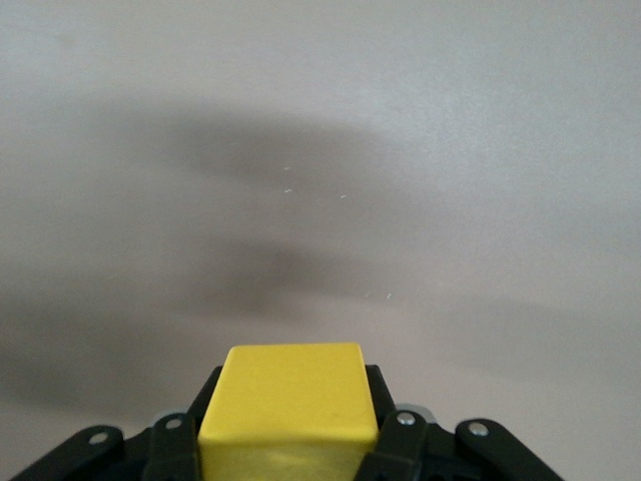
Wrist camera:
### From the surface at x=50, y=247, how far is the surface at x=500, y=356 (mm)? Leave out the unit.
343

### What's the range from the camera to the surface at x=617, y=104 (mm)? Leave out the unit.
235

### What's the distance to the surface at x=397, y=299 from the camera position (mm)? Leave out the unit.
279

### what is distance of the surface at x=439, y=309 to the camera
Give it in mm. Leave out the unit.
279

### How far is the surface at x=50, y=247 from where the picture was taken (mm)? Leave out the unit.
284

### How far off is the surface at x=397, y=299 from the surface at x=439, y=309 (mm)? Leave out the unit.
31

